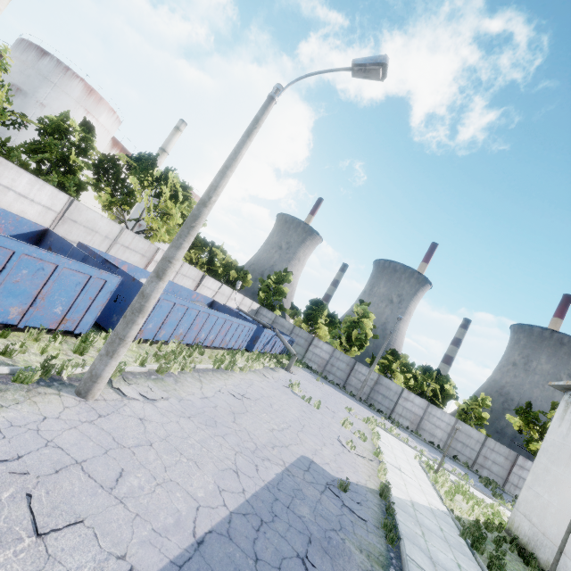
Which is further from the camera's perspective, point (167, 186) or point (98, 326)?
point (167, 186)

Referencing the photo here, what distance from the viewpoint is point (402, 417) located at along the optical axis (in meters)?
31.5

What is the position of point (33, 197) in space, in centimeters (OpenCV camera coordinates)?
(-1077, -376, 1220)

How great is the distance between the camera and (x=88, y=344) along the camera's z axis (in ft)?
26.7

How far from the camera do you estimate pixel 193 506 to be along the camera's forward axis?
17.1 feet

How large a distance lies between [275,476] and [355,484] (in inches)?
152

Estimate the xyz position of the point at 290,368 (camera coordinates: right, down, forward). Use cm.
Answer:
(43, 725, 2508)

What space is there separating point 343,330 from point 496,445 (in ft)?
62.5

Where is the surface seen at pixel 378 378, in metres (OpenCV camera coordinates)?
(10.81, 10.81, 33.09)

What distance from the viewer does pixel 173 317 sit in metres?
12.6

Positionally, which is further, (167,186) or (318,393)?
(318,393)

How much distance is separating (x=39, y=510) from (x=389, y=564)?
24.4 ft

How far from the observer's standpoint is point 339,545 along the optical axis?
631cm

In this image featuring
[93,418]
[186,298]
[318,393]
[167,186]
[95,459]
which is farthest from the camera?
[318,393]

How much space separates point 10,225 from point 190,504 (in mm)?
10737

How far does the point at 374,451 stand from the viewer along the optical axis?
15.6 metres

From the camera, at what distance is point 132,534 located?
4.13 meters

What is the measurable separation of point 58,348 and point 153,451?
4.30m

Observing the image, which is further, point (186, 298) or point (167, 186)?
point (167, 186)

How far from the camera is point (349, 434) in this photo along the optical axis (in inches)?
634

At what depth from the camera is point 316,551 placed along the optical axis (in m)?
5.77

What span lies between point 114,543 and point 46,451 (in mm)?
1933

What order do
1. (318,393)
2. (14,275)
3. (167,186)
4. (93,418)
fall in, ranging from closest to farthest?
1. (93,418)
2. (14,275)
3. (167,186)
4. (318,393)
